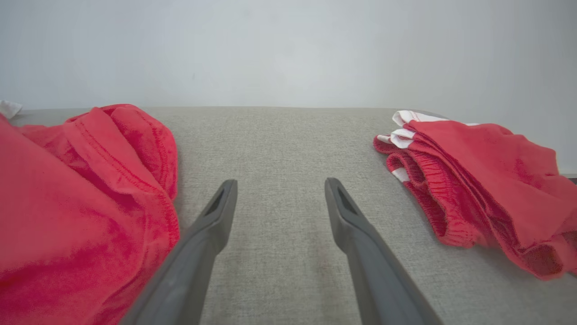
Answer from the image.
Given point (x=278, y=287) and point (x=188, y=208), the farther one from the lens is point (x=188, y=208).
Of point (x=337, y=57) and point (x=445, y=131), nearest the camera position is point (x=445, y=131).
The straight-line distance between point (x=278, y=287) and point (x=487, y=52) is 66.9 cm.
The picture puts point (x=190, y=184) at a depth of 18.7 cm.
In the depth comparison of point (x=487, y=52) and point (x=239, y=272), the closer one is point (x=239, y=272).
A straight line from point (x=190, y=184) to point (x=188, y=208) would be 2.9 cm long.
